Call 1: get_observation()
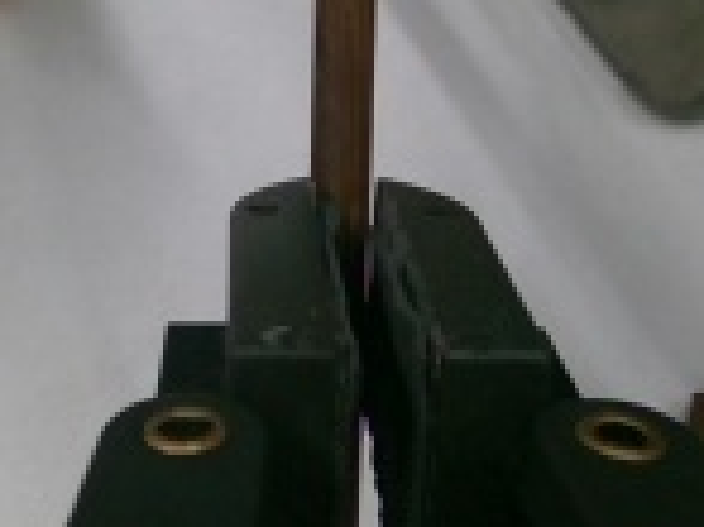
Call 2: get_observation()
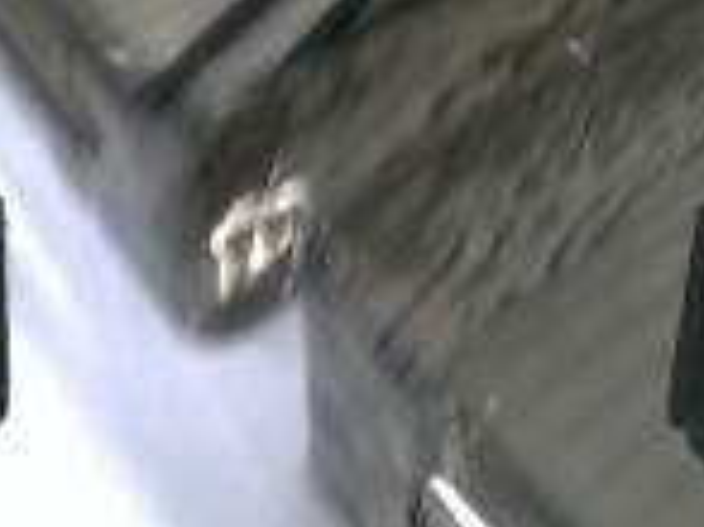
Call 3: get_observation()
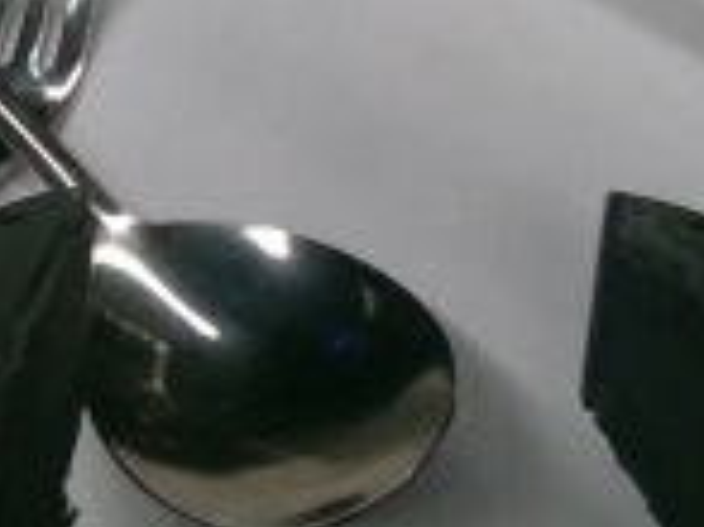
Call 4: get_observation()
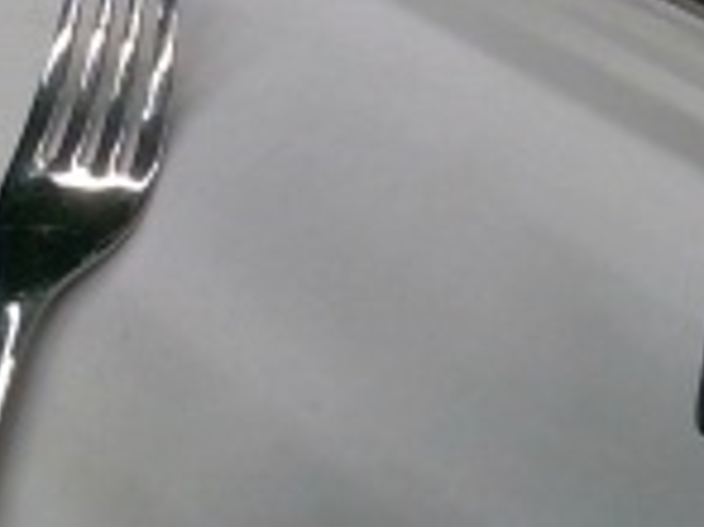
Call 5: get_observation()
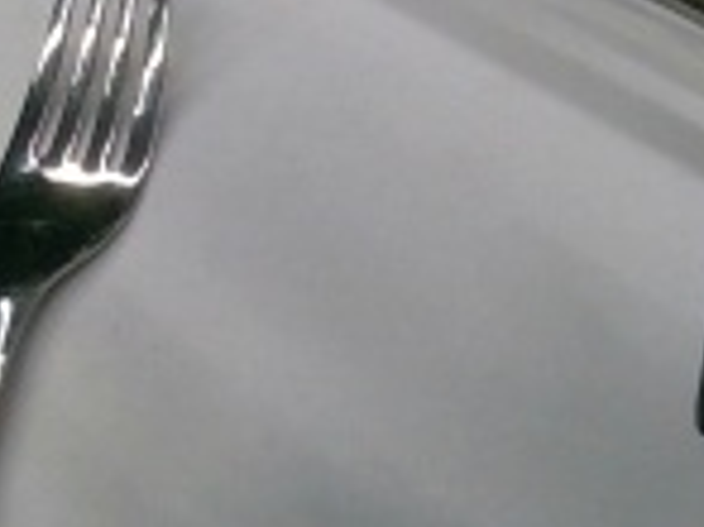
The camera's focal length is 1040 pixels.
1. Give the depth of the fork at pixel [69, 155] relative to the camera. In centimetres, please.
16.7 cm
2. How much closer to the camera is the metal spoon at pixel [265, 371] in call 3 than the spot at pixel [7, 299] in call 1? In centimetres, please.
10.3 cm
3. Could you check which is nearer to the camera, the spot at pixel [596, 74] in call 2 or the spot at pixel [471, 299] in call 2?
the spot at pixel [596, 74] in call 2
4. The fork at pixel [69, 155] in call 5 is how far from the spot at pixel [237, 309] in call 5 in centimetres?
4.1 cm
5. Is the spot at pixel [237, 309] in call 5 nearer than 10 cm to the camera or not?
nope
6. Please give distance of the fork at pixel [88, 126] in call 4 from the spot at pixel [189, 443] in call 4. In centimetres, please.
5.9 cm
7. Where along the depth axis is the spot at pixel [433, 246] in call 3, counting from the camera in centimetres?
13.1 cm
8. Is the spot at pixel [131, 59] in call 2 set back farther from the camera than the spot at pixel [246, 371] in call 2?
yep
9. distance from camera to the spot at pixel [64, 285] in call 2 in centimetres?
23.9 cm
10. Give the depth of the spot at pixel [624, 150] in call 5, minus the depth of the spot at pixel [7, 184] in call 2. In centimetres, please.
-8.4 cm
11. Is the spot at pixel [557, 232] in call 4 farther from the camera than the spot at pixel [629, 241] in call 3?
yep
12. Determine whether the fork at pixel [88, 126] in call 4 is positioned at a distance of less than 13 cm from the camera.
nope
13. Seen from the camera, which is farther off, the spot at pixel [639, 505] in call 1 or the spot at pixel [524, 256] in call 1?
the spot at pixel [524, 256] in call 1
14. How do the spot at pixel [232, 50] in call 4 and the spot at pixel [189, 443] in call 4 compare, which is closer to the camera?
the spot at pixel [189, 443] in call 4
